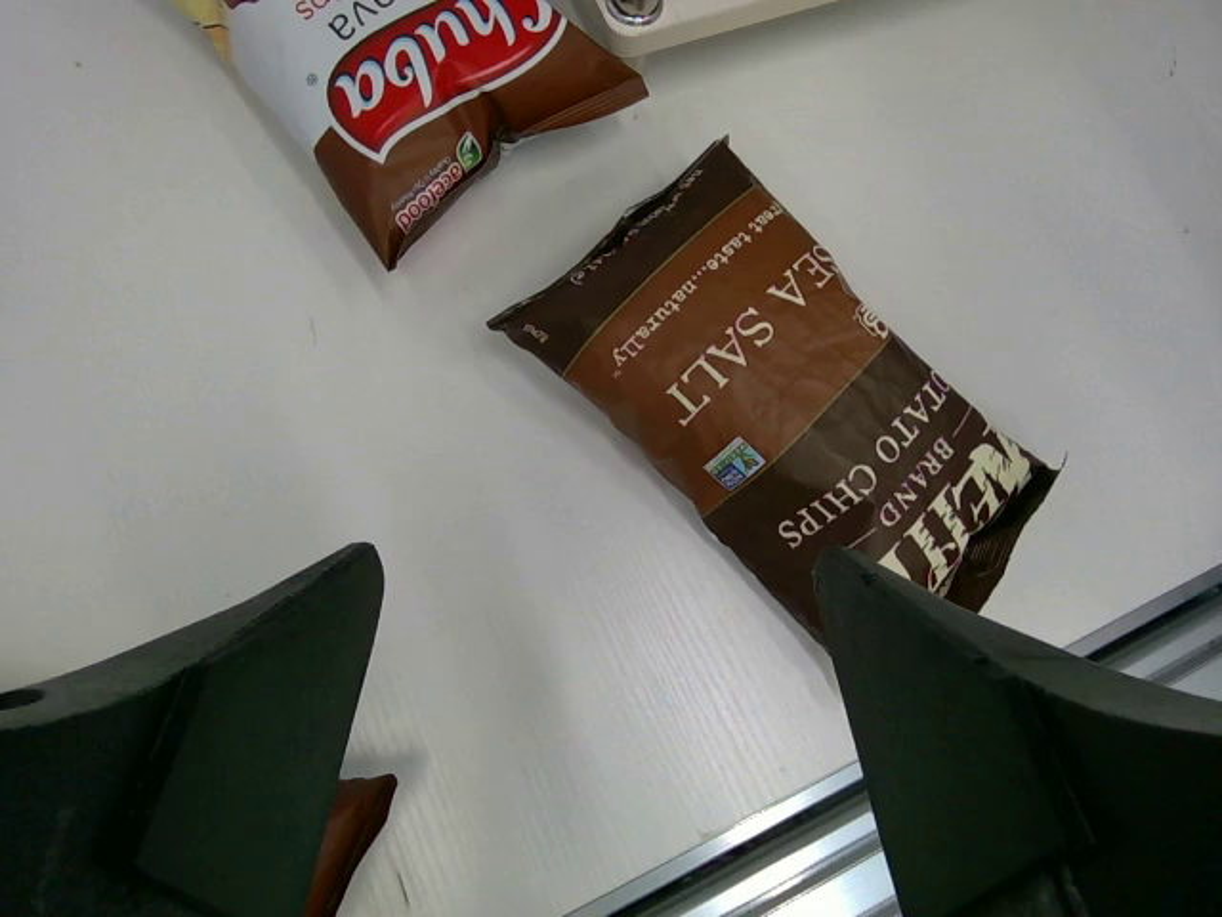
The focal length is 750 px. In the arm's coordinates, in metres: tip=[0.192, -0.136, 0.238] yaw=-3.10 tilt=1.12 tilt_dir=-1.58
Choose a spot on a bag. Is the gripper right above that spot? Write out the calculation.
Bag: at (711, 325)
Spot straight below the gripper: (555, 619)
Error right in the picture ≈ 0.065 m
Error up in the picture ≈ 0.131 m
Picture right, in the arm's axes = (cos(yaw), sin(yaw)) = (cos(-3.10), sin(-3.10)) = (-0.999, -0.042)
Picture up, in the arm's axes = (-sin(yaw), cos(yaw)) = (0.042, -0.999)
Move = error right × picture right + error up × picture up = 0.065 × (-0.999, -0.042) + 0.131 × (0.042, -0.999) = (-0.059, -0.134) m
Target = tip + move = (0.192, -0.136) + (-0.059, -0.134) = (0.133, -0.270) m
Distance to move = √((-0.059)² + (-0.134)²) = 0.146 m
Lined up (within 0.02 m)? 0.146 ≥ 0.02, so no
